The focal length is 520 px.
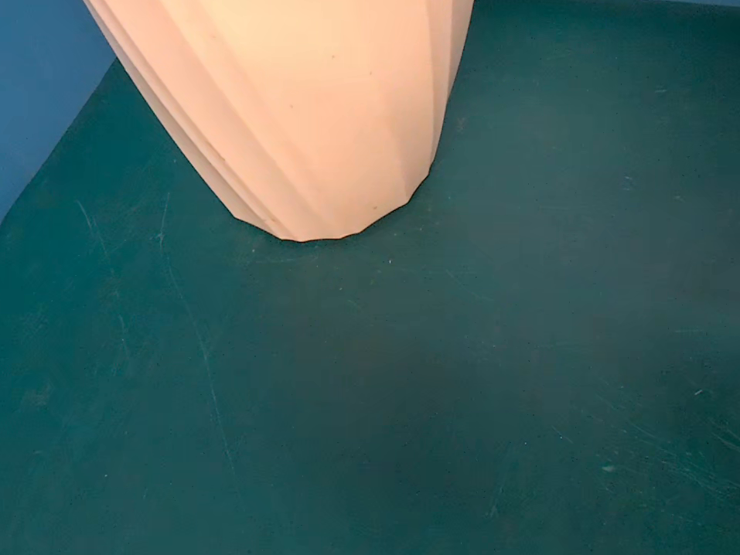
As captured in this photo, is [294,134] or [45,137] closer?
[294,134]

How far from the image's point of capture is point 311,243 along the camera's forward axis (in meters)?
0.300

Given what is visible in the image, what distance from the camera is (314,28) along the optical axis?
7.04 inches

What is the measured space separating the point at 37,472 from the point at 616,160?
352mm

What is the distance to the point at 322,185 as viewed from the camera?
0.818 feet

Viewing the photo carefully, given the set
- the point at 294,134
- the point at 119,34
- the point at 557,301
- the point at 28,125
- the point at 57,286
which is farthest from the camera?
the point at 28,125

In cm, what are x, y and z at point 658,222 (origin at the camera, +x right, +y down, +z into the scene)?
(15.9, -2.8, 28.8)

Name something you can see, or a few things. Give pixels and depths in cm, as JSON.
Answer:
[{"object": "peach flowerpot", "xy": [271, 35], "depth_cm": 17.6}]

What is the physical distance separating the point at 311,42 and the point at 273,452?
0.558 ft

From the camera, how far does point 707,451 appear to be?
233 mm

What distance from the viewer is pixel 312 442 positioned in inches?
9.74

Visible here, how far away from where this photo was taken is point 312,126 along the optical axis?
0.214m

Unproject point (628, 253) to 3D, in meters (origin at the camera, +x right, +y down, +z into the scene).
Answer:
(0.139, -0.011, 0.281)

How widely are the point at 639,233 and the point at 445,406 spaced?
14.2 centimetres

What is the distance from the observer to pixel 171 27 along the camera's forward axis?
0.568ft

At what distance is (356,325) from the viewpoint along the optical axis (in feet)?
0.900

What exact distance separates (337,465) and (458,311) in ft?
0.313

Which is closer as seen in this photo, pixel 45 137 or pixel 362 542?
pixel 362 542
